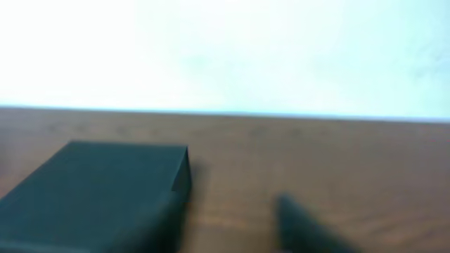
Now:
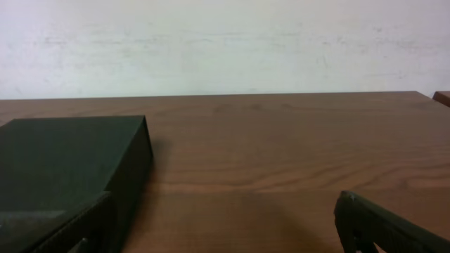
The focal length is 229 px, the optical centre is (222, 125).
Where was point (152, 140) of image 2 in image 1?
[191, 163]
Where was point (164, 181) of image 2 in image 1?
[202, 211]
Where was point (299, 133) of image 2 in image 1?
[339, 168]
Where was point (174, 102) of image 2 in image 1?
[211, 121]
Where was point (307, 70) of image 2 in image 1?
[350, 96]
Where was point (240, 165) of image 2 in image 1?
[277, 200]
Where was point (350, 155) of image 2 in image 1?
[396, 200]
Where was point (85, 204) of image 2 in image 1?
on the gripper
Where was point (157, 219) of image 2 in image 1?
out of view
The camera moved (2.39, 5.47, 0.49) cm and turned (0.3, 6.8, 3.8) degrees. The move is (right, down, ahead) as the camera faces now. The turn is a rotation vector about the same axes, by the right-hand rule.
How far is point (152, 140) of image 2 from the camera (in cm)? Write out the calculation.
Match in image 1: (191, 163)
Lens distortion: small
With the camera's turn undone = (191, 163) rotated by (-0.3, -6.8, -3.8) degrees = (165, 168)
Shift in y = 168 - 140 = 28 px
Pixels from centre = 168 - 125 = 43 px
Depth = (focal length · move down - pixels from centre · move ahead) / shift = (229 · 5.47 - 43 · 0.49) / 28 = (1252.63 - 21.07) / 28 = 1231.56 / 28 = 44.0 cm
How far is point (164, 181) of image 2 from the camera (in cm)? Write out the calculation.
Match in image 1: (202, 211)
Lens distortion: small
With the camera's turn undone = (202, 211) rotated by (-0.3, -6.8, -3.8) degrees = (180, 216)
Shift in y = 216 - 181 = 35 px
Pixels from centre = 216 - 125 = 91 px
Depth = (focal length · move down - pixels from centre · move ahead) / shift = (229 · 5.47 - 91 · 0.49) / 35 = (1252.63 - 44.59) / 35 = 1208.04 / 35 = 34.5 cm
